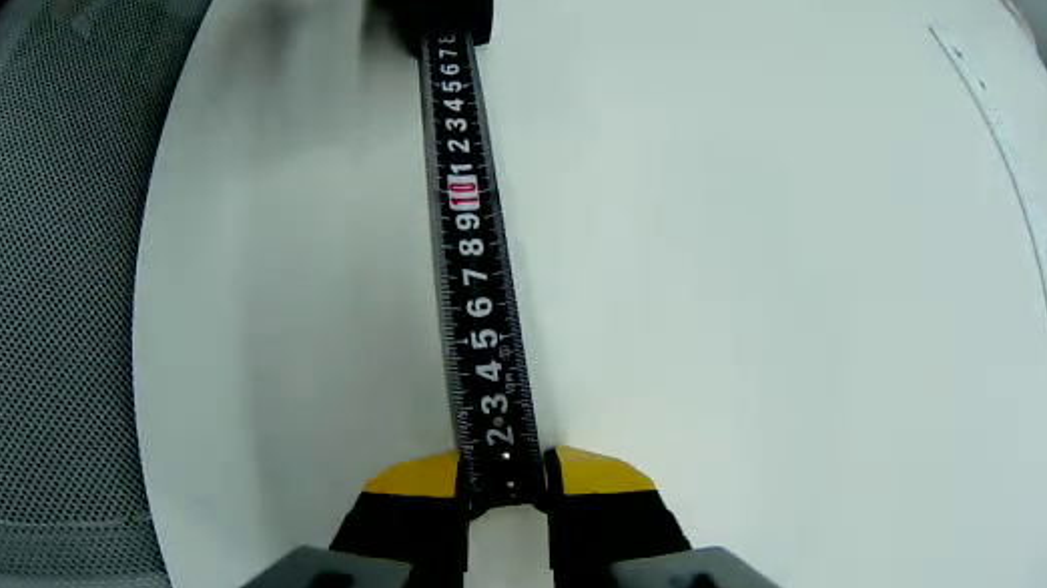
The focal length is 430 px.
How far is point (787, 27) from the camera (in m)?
0.176
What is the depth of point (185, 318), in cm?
14.7
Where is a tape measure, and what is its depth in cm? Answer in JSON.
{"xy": [502, 472], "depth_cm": 10.6}
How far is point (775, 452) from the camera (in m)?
0.118
